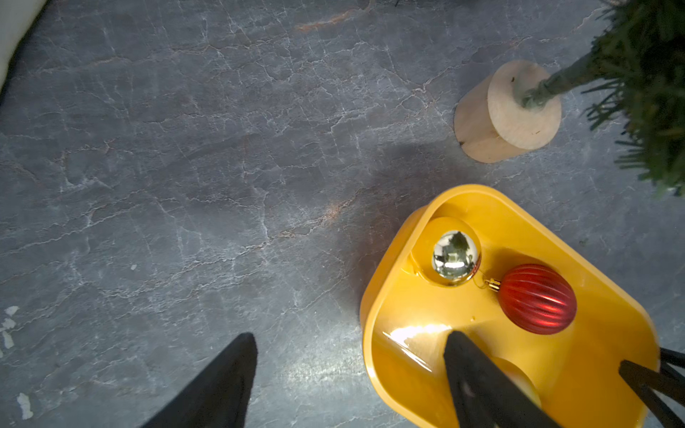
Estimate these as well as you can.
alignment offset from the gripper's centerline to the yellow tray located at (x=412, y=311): right by 6 centimeters and down by 10 centimeters
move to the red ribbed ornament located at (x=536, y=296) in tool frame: right by 15 centimeters, down by 6 centimeters and forward by 8 centimeters
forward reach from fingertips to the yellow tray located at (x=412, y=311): 10 centimeters
